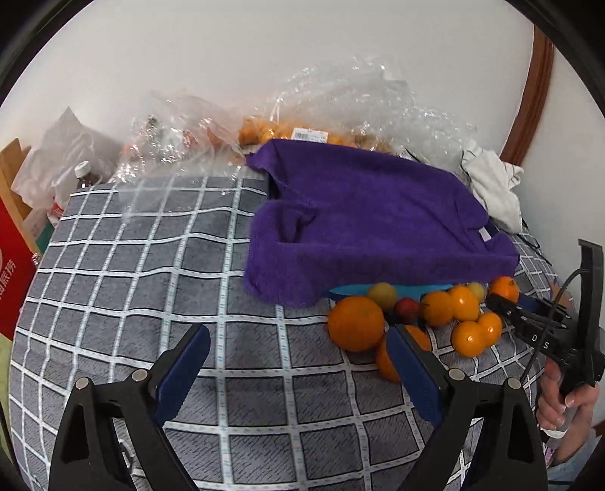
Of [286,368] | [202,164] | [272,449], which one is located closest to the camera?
[272,449]

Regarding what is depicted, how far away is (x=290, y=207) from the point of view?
21.0cm

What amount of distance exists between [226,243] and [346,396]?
6.24 inches

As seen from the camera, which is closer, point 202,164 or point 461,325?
point 461,325

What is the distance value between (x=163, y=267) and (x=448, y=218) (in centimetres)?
35.9

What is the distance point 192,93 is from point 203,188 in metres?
0.27

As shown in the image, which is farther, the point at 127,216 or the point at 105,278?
the point at 127,216

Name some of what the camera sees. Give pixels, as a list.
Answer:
- red bag (11, 272)

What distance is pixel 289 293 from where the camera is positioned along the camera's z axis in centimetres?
16.7

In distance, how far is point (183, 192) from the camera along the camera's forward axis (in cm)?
23.4

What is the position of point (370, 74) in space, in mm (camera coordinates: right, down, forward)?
(141, -367, 327)

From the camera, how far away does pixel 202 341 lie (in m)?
0.10

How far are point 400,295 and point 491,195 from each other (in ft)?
1.12

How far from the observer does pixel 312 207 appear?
228 millimetres

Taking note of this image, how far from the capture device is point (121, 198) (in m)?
0.20

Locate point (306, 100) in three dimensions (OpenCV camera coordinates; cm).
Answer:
(1.3, -28.5, 33.5)

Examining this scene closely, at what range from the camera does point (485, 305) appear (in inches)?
7.83

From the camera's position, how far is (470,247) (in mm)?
247
